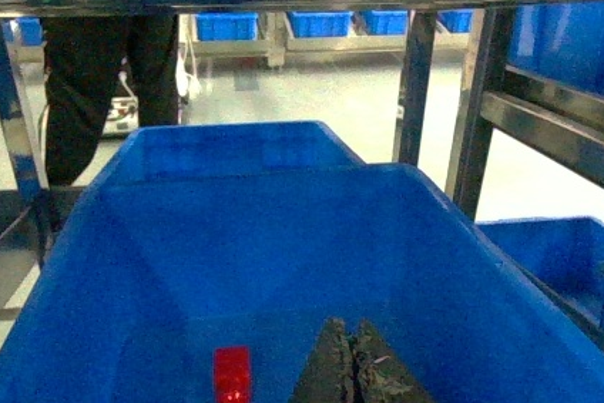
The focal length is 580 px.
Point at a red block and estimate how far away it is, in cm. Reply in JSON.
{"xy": [232, 379], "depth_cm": 50.4}
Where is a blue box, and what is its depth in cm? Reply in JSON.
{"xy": [517, 284], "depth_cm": 37.9}
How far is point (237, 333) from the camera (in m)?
0.593
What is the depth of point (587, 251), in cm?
127.2
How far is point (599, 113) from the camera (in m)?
0.731
